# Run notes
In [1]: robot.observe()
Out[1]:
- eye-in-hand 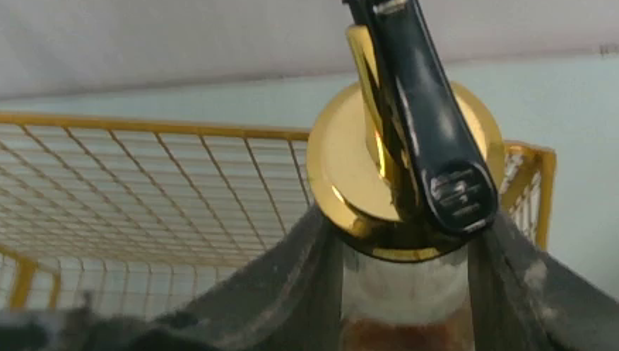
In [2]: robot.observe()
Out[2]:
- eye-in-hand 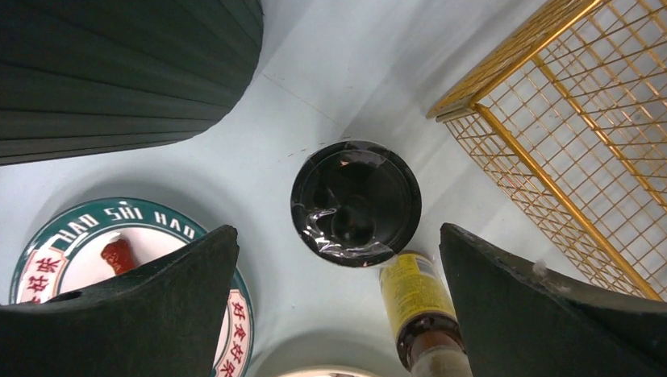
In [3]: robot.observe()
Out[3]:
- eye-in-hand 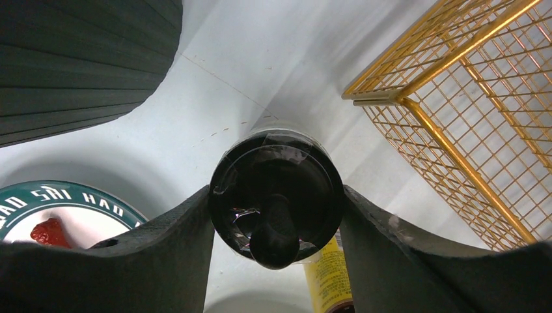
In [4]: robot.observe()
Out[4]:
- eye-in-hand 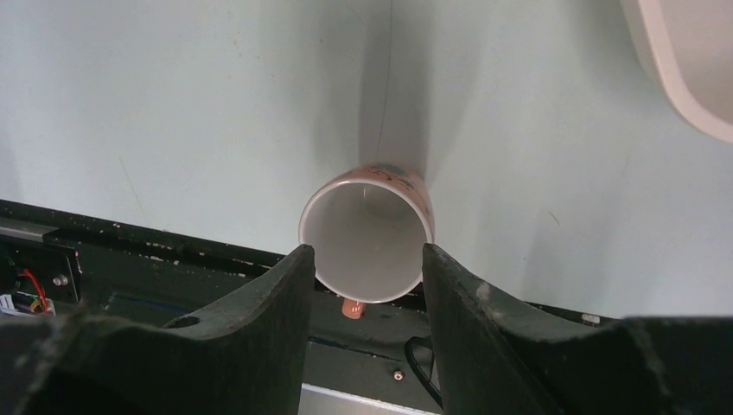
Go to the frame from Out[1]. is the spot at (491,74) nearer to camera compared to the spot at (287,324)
no

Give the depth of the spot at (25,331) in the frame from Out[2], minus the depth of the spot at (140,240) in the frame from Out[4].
-34.8 cm

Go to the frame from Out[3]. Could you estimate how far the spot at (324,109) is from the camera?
22.6 cm

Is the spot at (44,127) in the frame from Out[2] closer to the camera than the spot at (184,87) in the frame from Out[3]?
yes

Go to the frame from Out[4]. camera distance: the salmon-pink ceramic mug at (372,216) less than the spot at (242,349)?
no

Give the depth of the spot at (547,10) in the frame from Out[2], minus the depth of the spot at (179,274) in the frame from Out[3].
12.4 cm

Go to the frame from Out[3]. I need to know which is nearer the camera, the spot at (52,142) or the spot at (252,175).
the spot at (252,175)

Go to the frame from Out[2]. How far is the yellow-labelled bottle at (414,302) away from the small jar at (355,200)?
7.4 cm

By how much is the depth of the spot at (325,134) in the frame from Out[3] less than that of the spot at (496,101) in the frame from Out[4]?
4.4 cm

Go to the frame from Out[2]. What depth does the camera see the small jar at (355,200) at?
15.5 cm

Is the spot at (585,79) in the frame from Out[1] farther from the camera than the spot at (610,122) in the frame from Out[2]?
yes

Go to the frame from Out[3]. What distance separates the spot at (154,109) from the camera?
22.6 cm

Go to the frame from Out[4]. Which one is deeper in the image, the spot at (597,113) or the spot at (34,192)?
the spot at (34,192)

